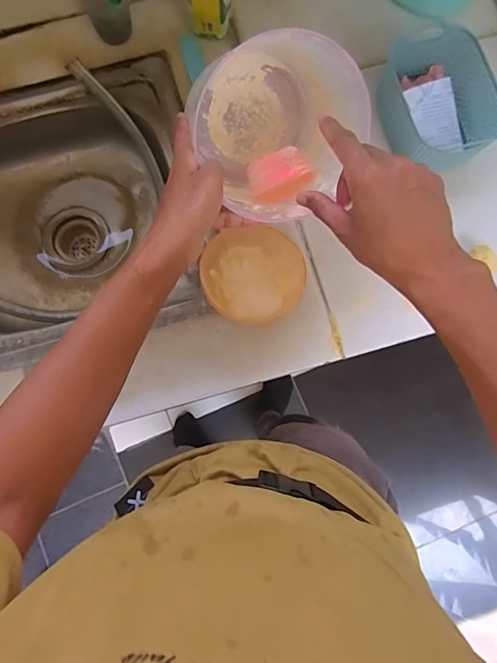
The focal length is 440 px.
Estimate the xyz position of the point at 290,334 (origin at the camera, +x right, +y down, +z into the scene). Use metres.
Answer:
(0.053, 0.002, 0.583)

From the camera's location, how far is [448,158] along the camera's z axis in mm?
562

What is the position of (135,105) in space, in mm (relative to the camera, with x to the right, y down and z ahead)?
(-168, -333, 611)

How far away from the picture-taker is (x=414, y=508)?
143.3 centimetres

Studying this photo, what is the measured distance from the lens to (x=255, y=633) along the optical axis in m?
0.25

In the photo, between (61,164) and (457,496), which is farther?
(457,496)

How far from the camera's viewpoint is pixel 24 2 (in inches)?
22.11

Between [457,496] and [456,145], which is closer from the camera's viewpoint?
[456,145]

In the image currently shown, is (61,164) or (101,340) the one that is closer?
(101,340)

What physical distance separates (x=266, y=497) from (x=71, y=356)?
20.7 centimetres

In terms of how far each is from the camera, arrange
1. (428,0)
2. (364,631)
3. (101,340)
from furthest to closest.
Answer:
(428,0), (101,340), (364,631)

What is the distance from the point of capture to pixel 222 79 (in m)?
0.47

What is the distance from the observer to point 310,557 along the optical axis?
1.084ft

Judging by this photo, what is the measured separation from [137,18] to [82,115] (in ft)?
0.54

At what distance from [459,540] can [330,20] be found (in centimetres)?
133.9

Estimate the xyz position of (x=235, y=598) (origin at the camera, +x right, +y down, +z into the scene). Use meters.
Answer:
(-0.009, 0.164, 0.282)

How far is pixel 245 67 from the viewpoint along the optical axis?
470mm

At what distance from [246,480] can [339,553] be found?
11.5 cm

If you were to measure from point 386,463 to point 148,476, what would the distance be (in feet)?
3.70

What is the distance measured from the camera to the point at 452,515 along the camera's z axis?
133.5 centimetres

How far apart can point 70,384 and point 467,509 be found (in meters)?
1.32

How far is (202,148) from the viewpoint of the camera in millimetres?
502

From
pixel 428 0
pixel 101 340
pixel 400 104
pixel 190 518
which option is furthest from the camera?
pixel 428 0
